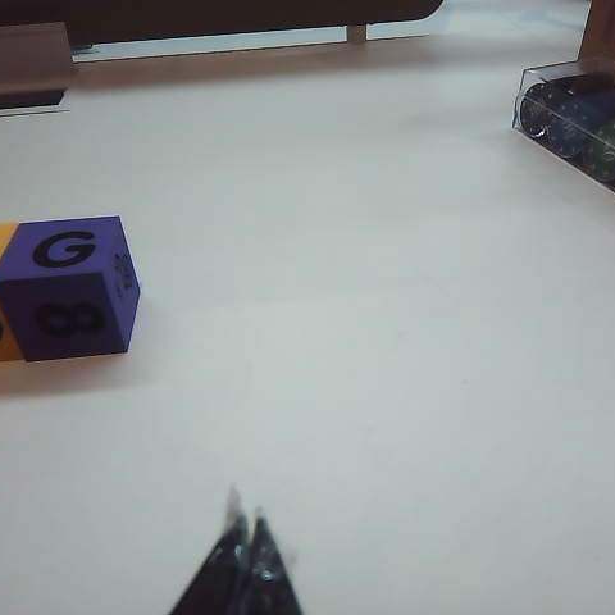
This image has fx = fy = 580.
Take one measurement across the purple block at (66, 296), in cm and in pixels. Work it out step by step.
Actual size ≈ 7.0 cm
Endpoints: (59, 220), (72, 356)
Apparent size = √((72 − 59)² + (356 − 220)²) = 137 px
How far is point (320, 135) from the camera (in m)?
0.50
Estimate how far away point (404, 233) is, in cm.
37.2
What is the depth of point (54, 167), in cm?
46.7
